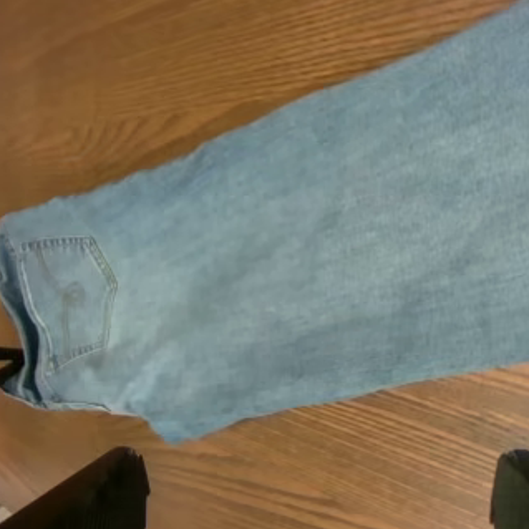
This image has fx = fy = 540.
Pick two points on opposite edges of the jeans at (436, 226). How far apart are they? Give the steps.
True span ~ 18.2 cm
Opposite edges: (405, 59), (464, 371)
Apparent span = sqrt((464 - 405)**2 + (371 - 59)**2) = 318 px
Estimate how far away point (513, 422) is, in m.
0.293
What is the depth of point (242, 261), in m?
0.417
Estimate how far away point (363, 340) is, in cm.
35.1
